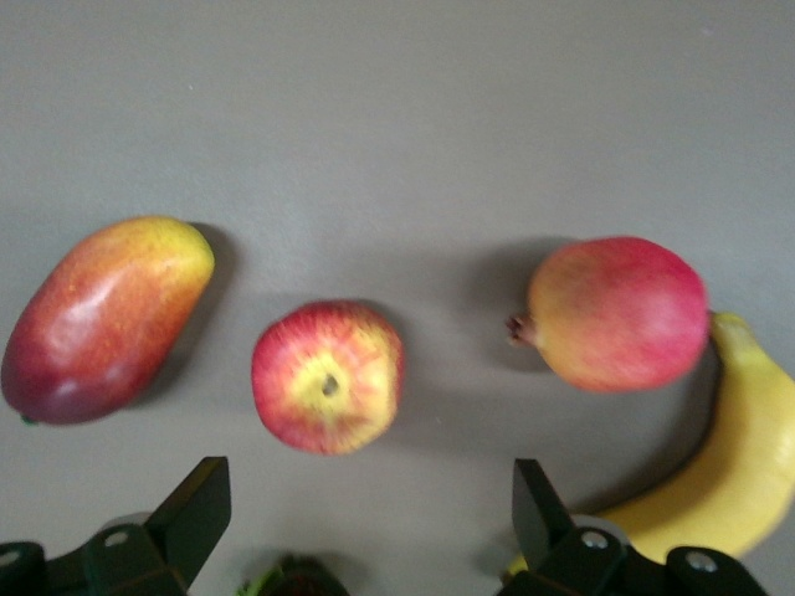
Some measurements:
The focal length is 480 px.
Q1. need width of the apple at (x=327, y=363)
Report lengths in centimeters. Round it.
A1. approx. 7 centimetres

